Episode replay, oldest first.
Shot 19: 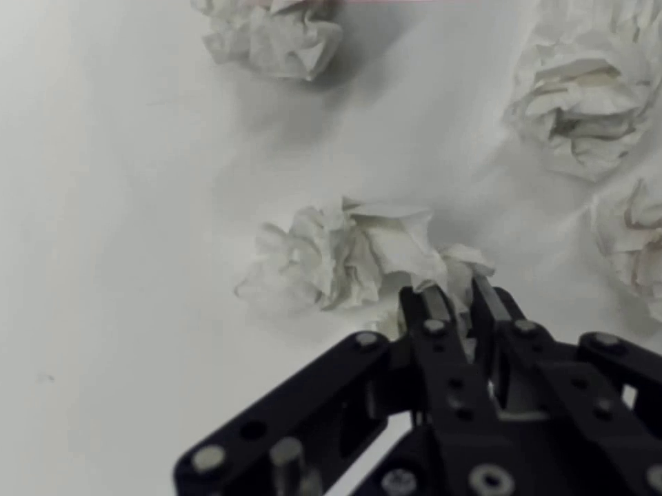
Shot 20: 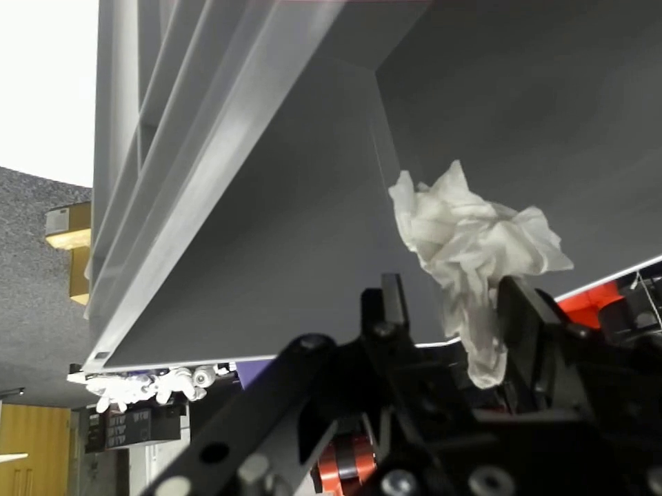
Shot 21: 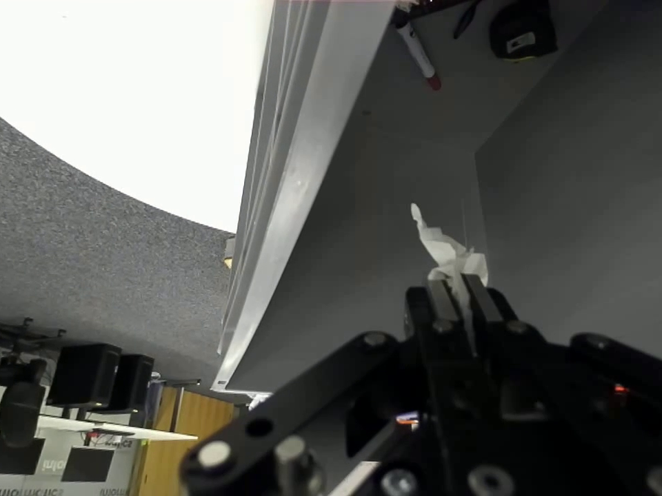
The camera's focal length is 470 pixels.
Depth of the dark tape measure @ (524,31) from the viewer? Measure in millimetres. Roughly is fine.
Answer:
about 551 mm
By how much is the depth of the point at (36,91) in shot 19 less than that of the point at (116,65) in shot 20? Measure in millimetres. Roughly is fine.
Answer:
254 mm
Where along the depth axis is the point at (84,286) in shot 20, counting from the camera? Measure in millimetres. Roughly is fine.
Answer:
about 2286 mm
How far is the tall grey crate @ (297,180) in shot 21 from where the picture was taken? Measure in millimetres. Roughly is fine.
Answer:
about 171 mm
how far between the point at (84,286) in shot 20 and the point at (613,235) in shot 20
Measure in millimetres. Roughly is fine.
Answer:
about 2355 mm
